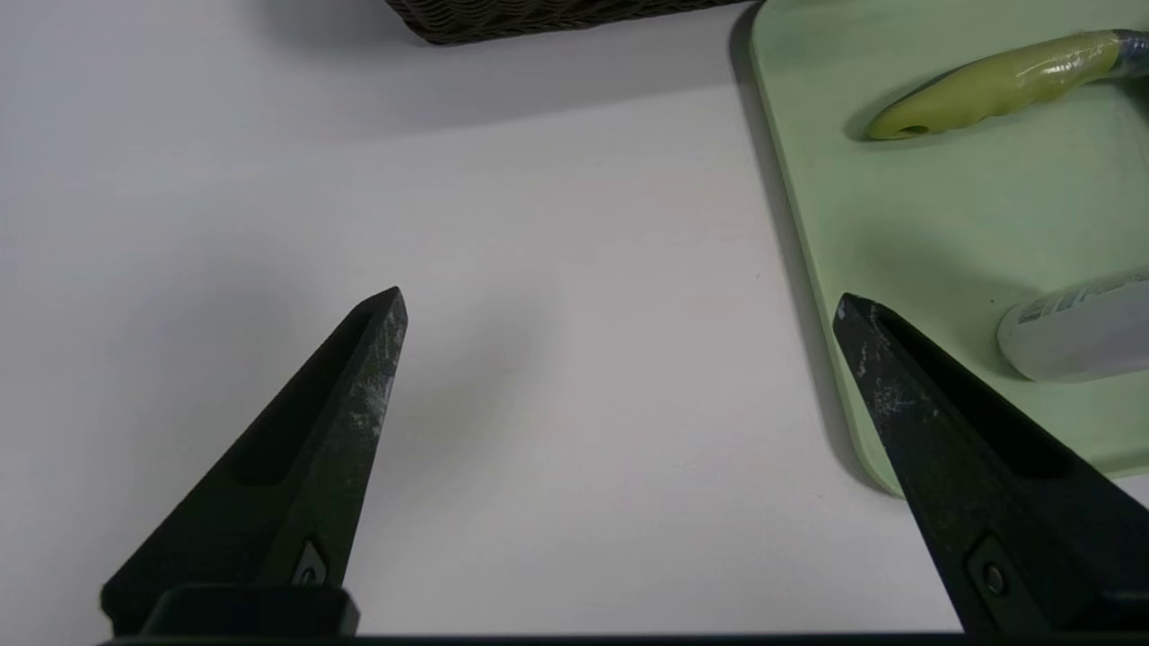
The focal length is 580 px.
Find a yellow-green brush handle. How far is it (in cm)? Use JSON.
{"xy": [1030, 74], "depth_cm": 27.3}
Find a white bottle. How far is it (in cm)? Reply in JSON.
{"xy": [1074, 333], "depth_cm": 22.9}
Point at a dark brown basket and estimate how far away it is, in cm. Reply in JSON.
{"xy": [469, 25], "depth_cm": 29.0}
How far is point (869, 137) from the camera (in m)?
0.297
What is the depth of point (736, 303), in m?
0.280
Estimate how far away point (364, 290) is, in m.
0.281
